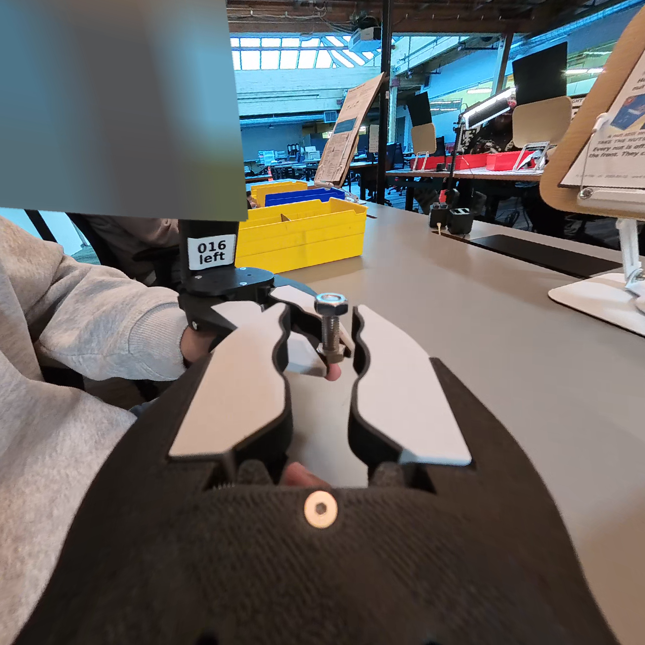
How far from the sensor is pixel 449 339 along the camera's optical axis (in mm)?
330

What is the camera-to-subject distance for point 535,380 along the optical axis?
0.864 feet

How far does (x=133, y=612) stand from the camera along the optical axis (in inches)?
1.52

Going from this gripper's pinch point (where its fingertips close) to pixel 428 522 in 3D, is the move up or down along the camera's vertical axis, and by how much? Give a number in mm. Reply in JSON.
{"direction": "down", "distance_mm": 43}

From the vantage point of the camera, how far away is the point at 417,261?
560 mm

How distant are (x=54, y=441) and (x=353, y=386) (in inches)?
11.30

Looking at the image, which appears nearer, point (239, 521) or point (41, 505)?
point (239, 521)

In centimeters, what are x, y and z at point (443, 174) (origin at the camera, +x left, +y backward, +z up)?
(-101.6, -227.0, 124.1)

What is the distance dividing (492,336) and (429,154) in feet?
9.980

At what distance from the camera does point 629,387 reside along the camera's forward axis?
24.7 centimetres

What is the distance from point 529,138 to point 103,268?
7.765 feet

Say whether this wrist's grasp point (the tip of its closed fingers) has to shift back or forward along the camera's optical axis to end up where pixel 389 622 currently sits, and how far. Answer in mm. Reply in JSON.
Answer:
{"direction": "back", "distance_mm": 107}

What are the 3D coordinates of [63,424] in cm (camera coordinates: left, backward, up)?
(23.1, -24.2, -9.1)

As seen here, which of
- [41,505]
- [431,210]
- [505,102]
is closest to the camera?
[41,505]

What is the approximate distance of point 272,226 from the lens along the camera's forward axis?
19.76 inches

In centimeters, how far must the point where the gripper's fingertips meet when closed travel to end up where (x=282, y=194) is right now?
96.1

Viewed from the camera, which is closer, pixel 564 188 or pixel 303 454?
pixel 303 454

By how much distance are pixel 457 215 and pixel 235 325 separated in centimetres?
69.7

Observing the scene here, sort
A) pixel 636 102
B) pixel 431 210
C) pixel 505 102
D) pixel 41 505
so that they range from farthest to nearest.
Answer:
pixel 505 102 → pixel 431 210 → pixel 636 102 → pixel 41 505

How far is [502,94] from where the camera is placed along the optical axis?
1.784 metres

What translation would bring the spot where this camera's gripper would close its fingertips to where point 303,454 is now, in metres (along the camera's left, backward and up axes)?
(0.015, -0.073, -0.114)

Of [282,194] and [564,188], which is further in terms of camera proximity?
[282,194]

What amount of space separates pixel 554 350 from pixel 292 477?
305mm

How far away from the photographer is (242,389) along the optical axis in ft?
0.263

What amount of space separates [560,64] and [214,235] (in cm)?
215.1

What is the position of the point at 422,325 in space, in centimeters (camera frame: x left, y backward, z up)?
(-13.3, -36.1, -0.3)

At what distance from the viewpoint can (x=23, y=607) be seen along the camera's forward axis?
0.449ft
